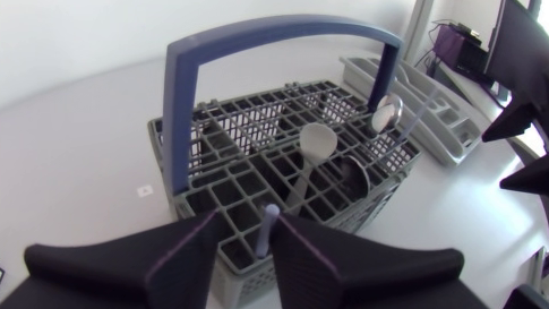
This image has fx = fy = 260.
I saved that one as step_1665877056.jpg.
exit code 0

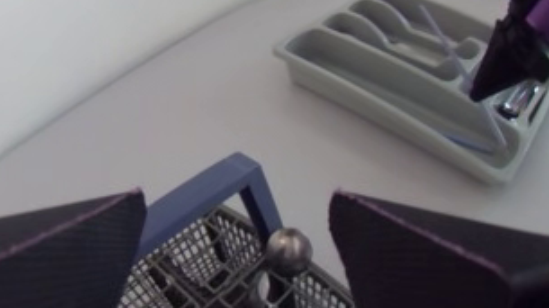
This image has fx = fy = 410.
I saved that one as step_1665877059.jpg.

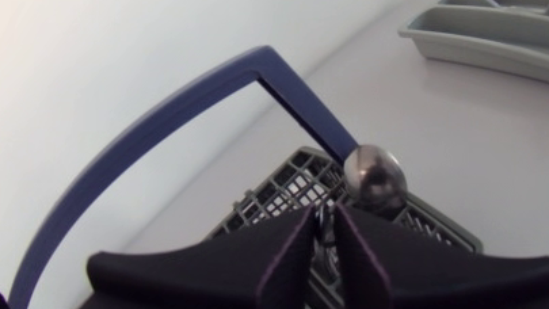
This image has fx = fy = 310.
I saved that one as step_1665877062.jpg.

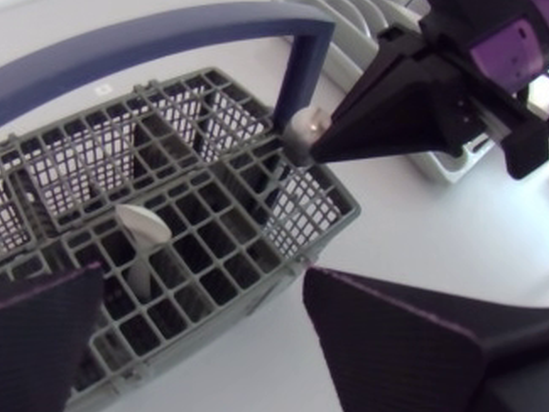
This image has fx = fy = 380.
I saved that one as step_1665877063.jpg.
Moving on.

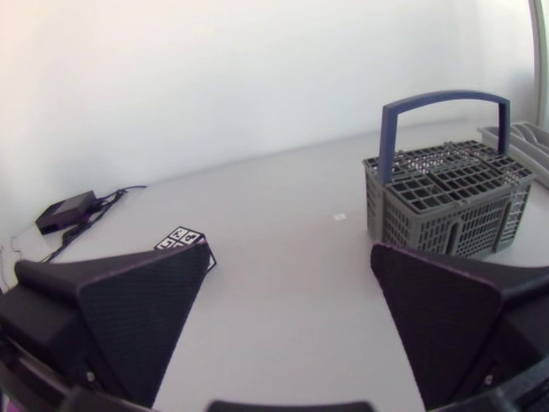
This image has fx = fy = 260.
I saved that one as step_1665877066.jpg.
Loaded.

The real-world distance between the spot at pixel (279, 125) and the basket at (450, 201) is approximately 0.590 m.
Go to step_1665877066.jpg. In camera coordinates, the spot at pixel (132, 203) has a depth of 0.671 m.
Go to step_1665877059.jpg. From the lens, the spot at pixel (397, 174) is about 0.450 m away.
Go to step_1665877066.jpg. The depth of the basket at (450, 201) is 0.221 m.
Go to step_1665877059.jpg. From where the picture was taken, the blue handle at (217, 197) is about 0.186 m away.
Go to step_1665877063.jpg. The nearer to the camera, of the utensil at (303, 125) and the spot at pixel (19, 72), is the spot at pixel (19, 72).
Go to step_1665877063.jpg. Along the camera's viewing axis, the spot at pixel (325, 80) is 0.505 m out.
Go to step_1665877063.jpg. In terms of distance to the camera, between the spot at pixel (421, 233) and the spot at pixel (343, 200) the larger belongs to the spot at pixel (421, 233).
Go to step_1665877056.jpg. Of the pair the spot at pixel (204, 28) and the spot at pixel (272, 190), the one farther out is the spot at pixel (204, 28).
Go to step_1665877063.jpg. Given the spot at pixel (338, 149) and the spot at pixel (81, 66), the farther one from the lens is the spot at pixel (338, 149).
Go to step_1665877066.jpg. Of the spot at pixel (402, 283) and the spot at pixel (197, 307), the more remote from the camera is the spot at pixel (197, 307).
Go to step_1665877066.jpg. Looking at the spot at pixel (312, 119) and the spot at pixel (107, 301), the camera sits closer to the spot at pixel (107, 301).
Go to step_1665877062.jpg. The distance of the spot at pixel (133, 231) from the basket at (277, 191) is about 0.534 m.
